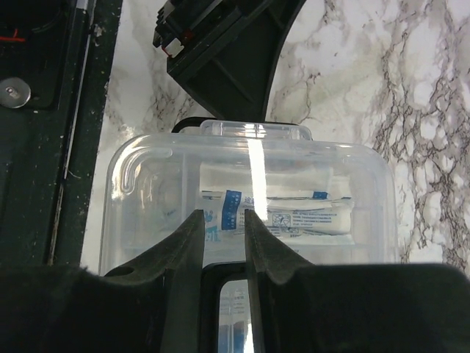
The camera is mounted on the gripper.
The distance separating the lid @ (331, 165) from the fingertips is 7.6 centimetres.
